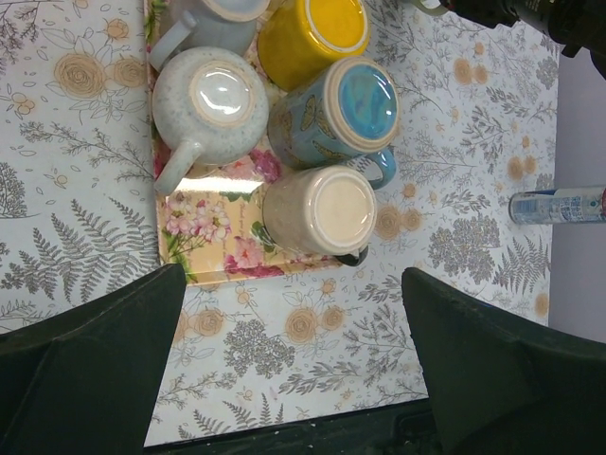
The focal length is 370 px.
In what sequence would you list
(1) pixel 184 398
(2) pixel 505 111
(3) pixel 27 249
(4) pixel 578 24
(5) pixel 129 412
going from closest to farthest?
(5) pixel 129 412 → (4) pixel 578 24 → (3) pixel 27 249 → (1) pixel 184 398 → (2) pixel 505 111

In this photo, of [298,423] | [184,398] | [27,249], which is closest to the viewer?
[27,249]

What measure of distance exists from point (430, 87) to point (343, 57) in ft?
0.749

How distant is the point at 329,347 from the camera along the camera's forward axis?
439 mm

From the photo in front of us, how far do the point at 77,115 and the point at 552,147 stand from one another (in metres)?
0.722

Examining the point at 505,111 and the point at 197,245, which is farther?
the point at 505,111

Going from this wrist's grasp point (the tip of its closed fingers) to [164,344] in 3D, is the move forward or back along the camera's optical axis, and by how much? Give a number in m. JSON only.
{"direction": "back", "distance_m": 0.020}

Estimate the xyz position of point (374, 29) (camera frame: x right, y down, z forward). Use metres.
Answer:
(0.101, -0.256, 0.470)

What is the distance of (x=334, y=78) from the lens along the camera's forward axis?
30.2cm

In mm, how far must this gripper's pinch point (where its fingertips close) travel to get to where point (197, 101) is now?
189

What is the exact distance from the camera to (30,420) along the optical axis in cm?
6.7

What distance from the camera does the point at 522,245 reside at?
60.7 centimetres

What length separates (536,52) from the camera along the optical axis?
625mm

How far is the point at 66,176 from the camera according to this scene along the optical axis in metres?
0.318

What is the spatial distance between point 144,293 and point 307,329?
0.331 meters

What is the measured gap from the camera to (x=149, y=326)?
0.381 ft

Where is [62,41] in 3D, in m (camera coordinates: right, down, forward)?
(-0.202, -0.164, 0.317)

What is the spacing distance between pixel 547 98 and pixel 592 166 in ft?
0.456

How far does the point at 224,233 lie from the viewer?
378 mm

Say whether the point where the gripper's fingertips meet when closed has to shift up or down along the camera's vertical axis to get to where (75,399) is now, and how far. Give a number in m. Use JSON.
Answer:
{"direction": "down", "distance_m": 0.018}

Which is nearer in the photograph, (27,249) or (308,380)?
(27,249)

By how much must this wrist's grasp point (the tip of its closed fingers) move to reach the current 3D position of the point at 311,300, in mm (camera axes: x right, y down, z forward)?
(20, 61, 279)

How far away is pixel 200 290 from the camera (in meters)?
0.371

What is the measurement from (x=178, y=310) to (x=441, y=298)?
9.7cm

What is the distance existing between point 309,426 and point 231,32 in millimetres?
415

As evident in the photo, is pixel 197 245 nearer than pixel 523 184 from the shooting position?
Yes

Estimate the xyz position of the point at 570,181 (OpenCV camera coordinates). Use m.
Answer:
(0.485, -0.087, 0.647)
